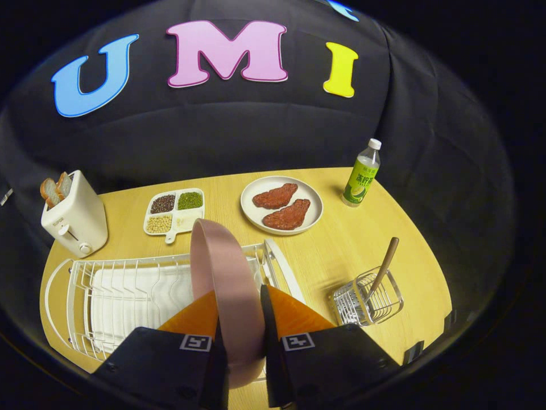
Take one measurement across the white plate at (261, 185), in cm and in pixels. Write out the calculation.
Physical span ~ 19.6 cm
Edges: (241, 205), (322, 205)
Span in the image = 322 - 241 = 81 px
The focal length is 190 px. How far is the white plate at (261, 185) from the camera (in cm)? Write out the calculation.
Depth = focal length * physical span / span in the image = 190 * 19.6 / 81 = 46.0 cm
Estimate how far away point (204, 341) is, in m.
0.063
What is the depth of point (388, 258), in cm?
19.9
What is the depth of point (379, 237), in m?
0.371
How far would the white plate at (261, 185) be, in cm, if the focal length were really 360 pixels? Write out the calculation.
Depth = focal length * physical span / span in the image = 360 * 19.6 / 81 = 87.1 cm
